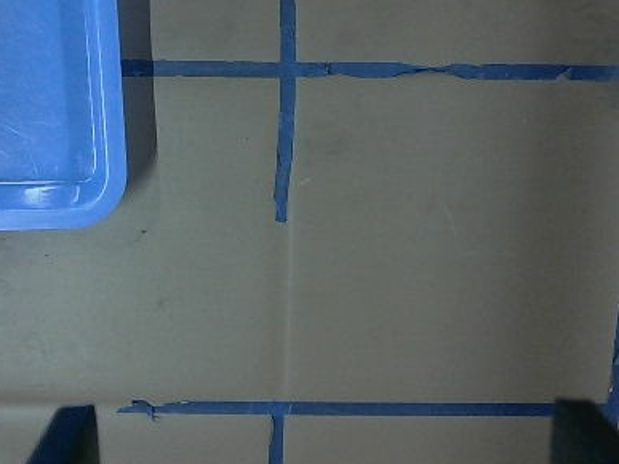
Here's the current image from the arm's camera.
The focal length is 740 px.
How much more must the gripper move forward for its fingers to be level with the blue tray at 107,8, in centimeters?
around 28.6 centimetres
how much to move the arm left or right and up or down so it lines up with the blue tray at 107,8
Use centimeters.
left: 10.5 centimetres; up: 11.5 centimetres
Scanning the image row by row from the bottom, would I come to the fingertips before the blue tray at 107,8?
yes
